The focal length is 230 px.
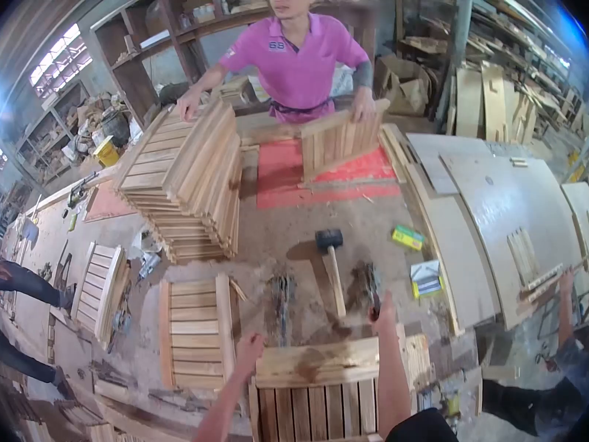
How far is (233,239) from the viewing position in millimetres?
830

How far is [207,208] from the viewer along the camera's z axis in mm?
671

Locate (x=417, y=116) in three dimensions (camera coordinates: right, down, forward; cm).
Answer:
(149.3, -127.1, 225.7)

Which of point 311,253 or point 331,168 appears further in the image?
point 331,168

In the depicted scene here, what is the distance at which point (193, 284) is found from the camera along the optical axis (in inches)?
30.35

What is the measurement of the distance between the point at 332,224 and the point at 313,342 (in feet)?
1.450

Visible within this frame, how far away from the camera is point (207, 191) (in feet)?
2.184

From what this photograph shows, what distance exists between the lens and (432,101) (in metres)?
1.957

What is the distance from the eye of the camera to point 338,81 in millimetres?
2111

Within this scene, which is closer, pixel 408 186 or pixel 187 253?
pixel 187 253

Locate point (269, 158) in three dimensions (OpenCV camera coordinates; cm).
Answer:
(-12.8, -31.5, 111.6)

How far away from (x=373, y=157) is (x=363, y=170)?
0.107 m

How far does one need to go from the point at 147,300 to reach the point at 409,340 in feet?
3.261

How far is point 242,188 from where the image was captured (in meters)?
1.015

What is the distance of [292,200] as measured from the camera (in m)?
0.951

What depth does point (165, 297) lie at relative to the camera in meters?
0.749

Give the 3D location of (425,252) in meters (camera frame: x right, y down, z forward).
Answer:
(0.504, 0.118, 0.762)

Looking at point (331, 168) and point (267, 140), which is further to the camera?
point (267, 140)

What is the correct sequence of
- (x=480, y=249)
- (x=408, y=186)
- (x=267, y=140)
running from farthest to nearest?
(x=267, y=140) > (x=408, y=186) > (x=480, y=249)

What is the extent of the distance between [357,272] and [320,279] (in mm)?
135

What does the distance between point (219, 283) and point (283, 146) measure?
762mm

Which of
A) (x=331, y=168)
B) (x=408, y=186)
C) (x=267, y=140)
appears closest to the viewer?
(x=408, y=186)

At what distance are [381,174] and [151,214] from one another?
0.979 metres
